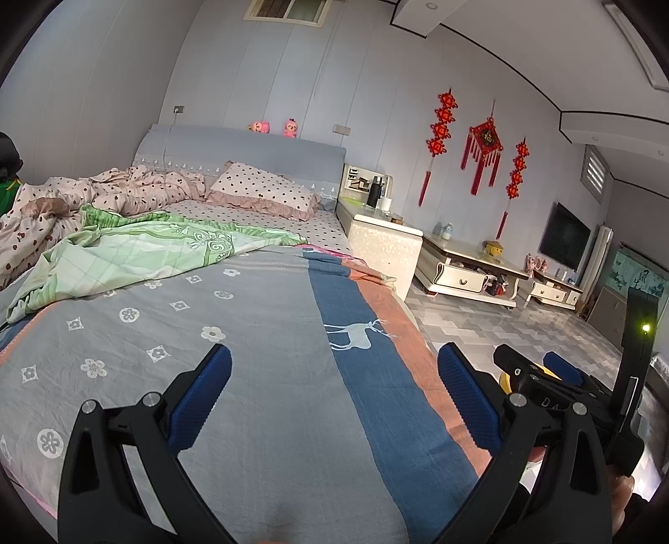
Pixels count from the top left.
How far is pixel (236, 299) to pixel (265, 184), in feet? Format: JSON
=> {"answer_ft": 4.5}
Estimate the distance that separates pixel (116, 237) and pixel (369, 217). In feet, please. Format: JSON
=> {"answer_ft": 4.1}
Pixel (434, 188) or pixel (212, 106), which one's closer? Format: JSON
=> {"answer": "pixel (212, 106)"}
